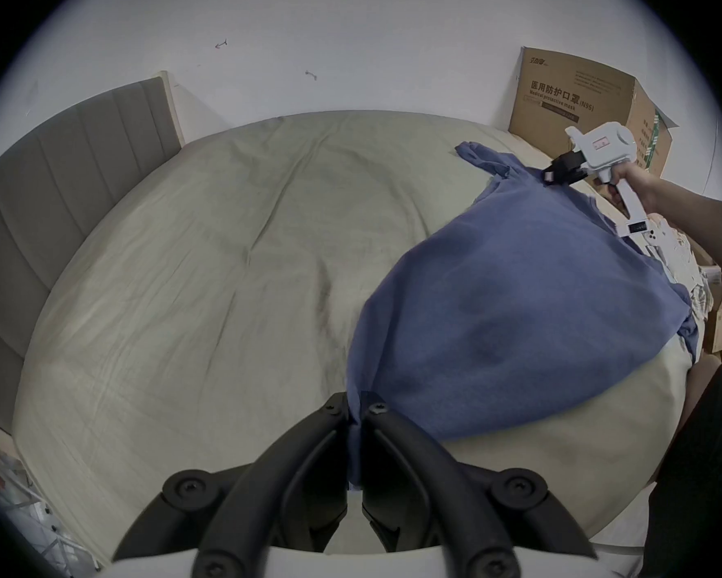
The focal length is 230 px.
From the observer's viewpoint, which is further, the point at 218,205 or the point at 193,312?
the point at 218,205

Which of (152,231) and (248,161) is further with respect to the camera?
(248,161)

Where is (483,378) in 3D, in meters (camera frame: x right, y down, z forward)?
(0.078, 0.055, 0.127)

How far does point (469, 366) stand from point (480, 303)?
50 mm

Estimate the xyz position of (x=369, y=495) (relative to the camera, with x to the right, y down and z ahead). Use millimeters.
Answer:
(5, 92, 76)

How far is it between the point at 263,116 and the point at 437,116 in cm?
70.6

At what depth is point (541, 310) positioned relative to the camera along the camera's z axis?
147 millimetres

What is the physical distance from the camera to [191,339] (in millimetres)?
141

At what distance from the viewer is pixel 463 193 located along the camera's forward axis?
0.274 metres

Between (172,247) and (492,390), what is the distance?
331mm

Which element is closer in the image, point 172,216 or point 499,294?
point 499,294

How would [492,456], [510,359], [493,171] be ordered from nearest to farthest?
[492,456] → [510,359] → [493,171]

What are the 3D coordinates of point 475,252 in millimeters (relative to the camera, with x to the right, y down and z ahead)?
(102, -33, 191)

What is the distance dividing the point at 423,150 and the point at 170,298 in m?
0.457

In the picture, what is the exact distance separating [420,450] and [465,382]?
3.19 inches

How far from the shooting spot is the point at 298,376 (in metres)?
0.130

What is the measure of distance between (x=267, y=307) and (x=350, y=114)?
0.819 m

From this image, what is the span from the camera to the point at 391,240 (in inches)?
8.08

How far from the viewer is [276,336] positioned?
0.479 feet

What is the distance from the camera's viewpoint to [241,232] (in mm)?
217

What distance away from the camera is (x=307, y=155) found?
357 mm

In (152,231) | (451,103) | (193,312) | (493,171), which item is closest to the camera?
(193,312)

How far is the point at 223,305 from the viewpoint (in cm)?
16.1
